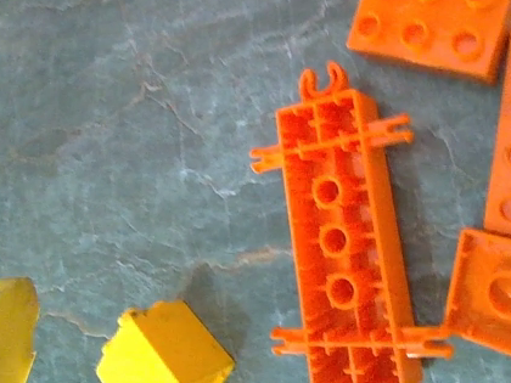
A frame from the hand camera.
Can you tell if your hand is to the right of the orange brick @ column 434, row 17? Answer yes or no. No.
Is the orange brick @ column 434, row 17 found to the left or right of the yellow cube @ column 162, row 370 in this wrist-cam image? Right.
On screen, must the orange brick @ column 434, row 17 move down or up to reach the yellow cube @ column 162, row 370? Down.
